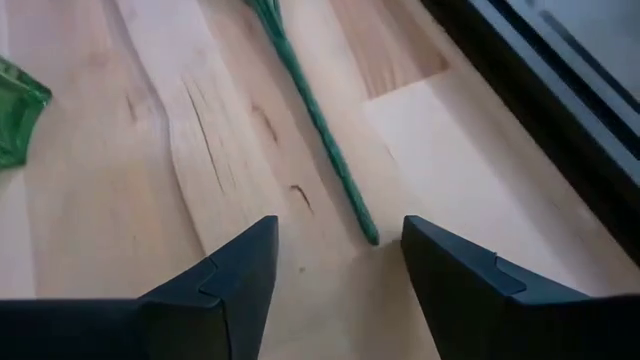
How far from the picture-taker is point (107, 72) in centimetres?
15.0

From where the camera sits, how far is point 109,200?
0.407 ft

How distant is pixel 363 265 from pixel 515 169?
2.78 inches

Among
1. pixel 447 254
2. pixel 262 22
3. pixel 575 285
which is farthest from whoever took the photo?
pixel 262 22

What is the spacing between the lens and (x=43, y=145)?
135mm

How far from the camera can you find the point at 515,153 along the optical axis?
126 millimetres

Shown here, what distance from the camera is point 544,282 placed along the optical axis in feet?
0.207

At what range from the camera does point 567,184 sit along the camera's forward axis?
4.70 inches

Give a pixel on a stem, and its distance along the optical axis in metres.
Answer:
[319,119], 0.129 metres

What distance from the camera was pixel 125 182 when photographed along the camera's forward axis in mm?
127

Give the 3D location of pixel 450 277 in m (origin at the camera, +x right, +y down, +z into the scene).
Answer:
(0.031, 0.024, 0.076)

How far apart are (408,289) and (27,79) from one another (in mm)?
176

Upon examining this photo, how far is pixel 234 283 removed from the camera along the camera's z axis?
63mm

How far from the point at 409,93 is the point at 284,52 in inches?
2.27

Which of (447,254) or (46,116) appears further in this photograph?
(46,116)

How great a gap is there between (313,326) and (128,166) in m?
0.095

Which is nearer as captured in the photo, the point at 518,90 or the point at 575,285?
the point at 575,285

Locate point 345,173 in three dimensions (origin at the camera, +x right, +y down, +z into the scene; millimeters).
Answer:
(10, -1, 119)
